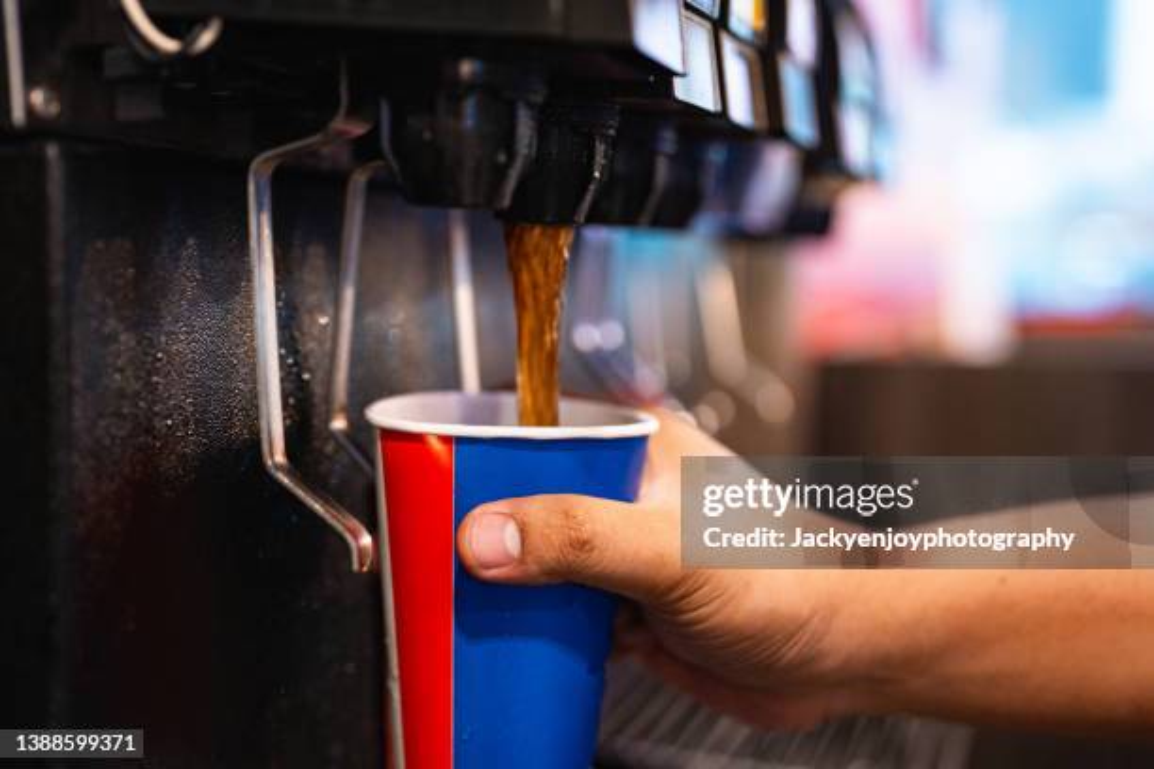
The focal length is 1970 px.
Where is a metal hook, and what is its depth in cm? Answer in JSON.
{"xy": [270, 330], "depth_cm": 60.2}
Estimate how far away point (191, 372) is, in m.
0.59
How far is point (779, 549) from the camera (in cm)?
67.2
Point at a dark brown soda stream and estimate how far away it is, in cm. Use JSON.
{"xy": [538, 315], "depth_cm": 61.7}
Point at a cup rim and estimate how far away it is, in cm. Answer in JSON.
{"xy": [613, 417], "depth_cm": 64.4}
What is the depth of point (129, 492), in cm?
56.4
